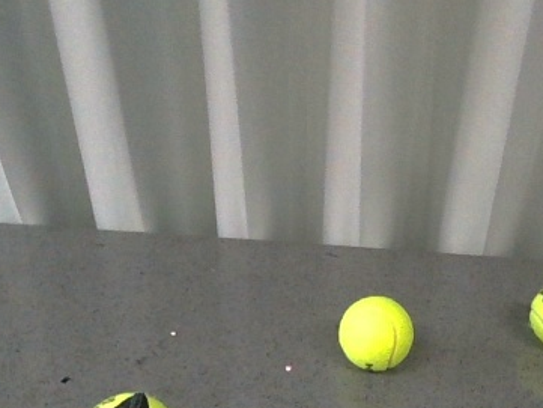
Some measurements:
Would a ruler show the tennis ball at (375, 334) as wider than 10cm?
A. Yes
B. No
B
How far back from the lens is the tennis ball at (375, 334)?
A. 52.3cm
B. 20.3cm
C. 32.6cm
A
